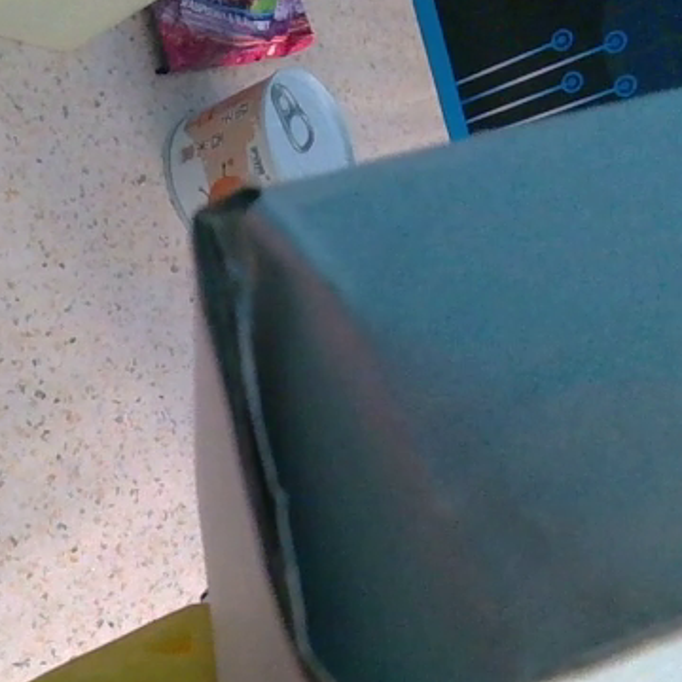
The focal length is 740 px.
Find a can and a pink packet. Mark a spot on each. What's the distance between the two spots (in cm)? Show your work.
Can: pixel (260, 135), depth ≈ 32.3 cm
Pink packet: pixel (230, 10), depth ≈ 37.6 cm
Gap across the image ≈ 8.3 cm
Depth gap = 37.6 - 32.3 = 5.3 cm
Distance = √(gap across the image² + depth gap²) = √(8.3² + 5.3²) = 9.8 cm
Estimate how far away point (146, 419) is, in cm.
32.8
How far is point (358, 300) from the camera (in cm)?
5.0
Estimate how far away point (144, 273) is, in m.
0.339
